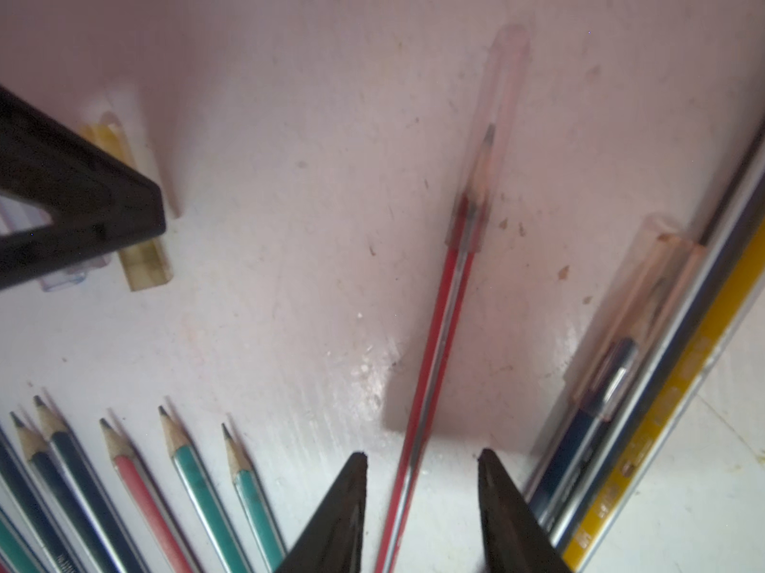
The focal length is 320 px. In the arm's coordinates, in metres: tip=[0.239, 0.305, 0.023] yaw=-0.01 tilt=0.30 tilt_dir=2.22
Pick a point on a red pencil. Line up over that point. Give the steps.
Red pencil: at (431, 357)
Going straight down, the gripper lands at: (435, 437)
Offset right in the picture ≈ -0.001 m
Offset up in the picture ≈ 0.028 m
Picture right, in the arm's axes = (cos(yaw), sin(yaw)) = (cos(-0.01), sin(-0.01)) = (1.000, -0.010)
Picture up, in the arm's axes = (-sin(yaw), cos(yaw)) = (0.010, 1.000)
Move = offset right × picture right + offset up × picture up = -0.001 × (1.000, -0.010) + 0.028 × (0.010, 1.000) = (-0.001, 0.028) m
New position = tip + move = (0.239, 0.305) + (-0.001, 0.028) = (0.238, 0.333) m
Distance to move = √((-0.001)² + 0.028²) = 0.028 m
Lined up before moving (within 0.02 m)? 0.028 ≥ 0.02, so no
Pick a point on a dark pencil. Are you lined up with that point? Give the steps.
Dark pencil: at (572, 447)
Going straight down, the gripper lands at: (435, 437)
Offset right in the picture ≈ 0.042 m
Offset up in the picture ≈ 0.006 m (measured parallel to the ground, though from here the point appears below the landing spot)
Picture right, in the arm's axes = (cos(yaw), sin(yaw)) = (cos(-0.01), sin(-0.01)) = (1.000, -0.010)
Picture up, in the arm's axes = (-sin(yaw), cos(yaw)) = (0.010, 1.000)
Move = offset right × picture right + offset up × picture up = 0.042 × (1.000, -0.010) + 0.006 × (0.010, 1.000) = (0.042, 0.006) m
New position = tip + move = (0.239, 0.305) + (0.042, 0.006) = (0.281, 0.311) m
Distance to move = √(0.042² + 0.006²) = 0.042 m
Lined up (within 0.02 m)? 0.042 ≥ 0.02, so no
